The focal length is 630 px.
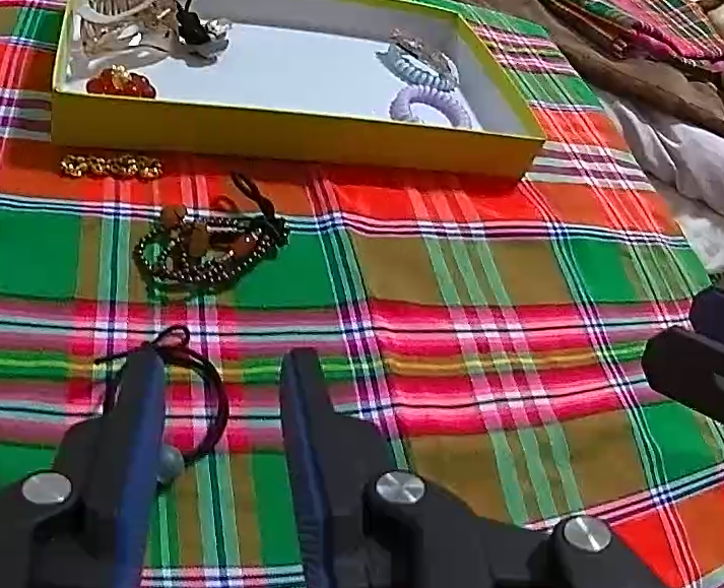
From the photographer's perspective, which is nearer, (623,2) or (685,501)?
(685,501)

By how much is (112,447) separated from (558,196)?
344mm

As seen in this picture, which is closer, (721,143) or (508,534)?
(508,534)

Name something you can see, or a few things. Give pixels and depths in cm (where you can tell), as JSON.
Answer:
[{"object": "yellow tray", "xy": [289, 129], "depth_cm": 29.6}, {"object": "gold chain", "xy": [109, 166]}, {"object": "dark bead bracelet", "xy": [214, 249]}]

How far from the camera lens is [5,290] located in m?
0.217

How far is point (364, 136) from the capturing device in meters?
0.312

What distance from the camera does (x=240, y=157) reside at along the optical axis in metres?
0.306

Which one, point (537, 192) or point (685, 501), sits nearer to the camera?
point (685, 501)

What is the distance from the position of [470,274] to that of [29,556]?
0.267m

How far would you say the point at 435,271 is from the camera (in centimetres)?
30.3

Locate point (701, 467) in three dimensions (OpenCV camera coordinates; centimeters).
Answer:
(18.1, 9.4, 28.4)

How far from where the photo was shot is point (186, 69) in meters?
0.335

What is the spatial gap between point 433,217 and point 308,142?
0.251ft

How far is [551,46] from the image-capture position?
532 millimetres

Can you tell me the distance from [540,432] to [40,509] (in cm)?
23.1

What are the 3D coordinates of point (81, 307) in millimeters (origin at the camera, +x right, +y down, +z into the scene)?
(-108, 7, 226)

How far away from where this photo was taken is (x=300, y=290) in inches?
10.59

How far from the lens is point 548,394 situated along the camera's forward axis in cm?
28.1
